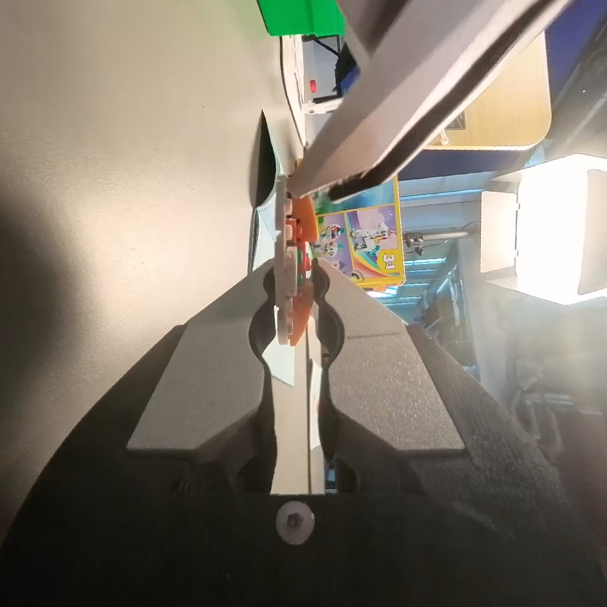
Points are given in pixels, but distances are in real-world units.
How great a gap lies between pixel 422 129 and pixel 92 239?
0.399 ft

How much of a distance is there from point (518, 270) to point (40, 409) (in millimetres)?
857

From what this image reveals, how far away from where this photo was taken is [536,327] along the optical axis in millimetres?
3968

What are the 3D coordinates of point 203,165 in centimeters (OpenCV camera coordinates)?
(-5.8, -7.9, 18.6)

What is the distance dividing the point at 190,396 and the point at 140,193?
3.67 inches

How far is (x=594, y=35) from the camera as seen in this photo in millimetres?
1382

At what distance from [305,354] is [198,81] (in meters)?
0.374

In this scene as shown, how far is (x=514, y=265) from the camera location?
2.477 ft

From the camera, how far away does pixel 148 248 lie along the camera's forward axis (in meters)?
0.133

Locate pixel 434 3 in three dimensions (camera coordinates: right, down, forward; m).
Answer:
(0.027, -0.062, 0.067)

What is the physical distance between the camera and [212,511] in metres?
0.053

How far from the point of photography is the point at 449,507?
5.4cm

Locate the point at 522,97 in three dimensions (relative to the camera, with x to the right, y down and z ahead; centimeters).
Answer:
(31.7, -30.3, 48.4)

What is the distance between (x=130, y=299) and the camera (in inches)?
4.82

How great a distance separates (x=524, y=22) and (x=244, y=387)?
0.448ft

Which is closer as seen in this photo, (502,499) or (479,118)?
(502,499)

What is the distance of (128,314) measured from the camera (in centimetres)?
12.1

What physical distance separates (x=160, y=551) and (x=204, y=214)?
0.537 feet

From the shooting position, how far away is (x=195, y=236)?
0.174 metres
